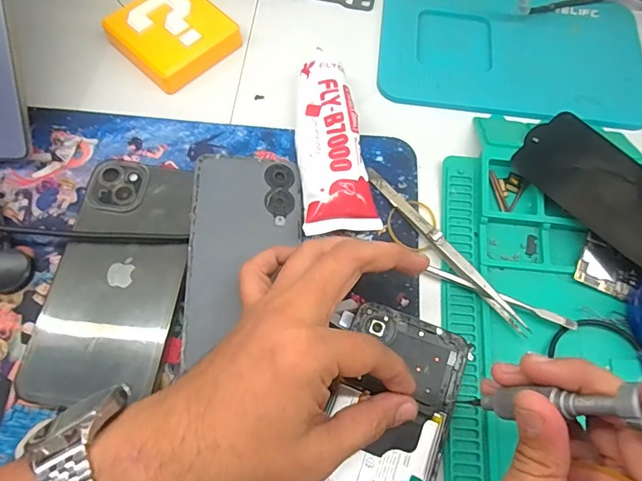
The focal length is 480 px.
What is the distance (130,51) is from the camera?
14.79 inches

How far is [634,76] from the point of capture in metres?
0.40

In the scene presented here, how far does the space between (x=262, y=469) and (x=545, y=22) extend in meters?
0.42

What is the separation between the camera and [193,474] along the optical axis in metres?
0.21

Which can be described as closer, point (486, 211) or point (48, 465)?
point (48, 465)

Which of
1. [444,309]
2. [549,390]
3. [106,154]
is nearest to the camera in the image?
[549,390]

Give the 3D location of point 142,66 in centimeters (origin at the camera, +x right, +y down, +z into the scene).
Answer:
(-13.8, -13.5, 37.4)

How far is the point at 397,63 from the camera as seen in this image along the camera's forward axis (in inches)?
15.72

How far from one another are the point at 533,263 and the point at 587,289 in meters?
0.04

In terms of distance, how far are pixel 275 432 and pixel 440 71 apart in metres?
0.32

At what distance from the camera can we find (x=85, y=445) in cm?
21.9

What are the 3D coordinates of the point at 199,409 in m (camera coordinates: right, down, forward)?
(-0.054, 0.075, 0.218)

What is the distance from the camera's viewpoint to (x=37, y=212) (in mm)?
336

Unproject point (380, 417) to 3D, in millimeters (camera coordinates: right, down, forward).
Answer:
(32, 95, 259)

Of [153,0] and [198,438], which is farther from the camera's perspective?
[153,0]

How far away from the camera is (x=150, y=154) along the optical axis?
0.36 meters

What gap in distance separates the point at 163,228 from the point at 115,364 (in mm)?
91

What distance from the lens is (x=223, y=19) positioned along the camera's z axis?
0.38m

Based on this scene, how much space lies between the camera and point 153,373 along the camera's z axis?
290mm

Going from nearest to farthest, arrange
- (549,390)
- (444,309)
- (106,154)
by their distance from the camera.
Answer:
(549,390) → (444,309) → (106,154)

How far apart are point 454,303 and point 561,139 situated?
0.15 metres

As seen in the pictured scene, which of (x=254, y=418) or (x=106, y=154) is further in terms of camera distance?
(x=106, y=154)

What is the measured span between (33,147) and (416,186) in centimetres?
27.6
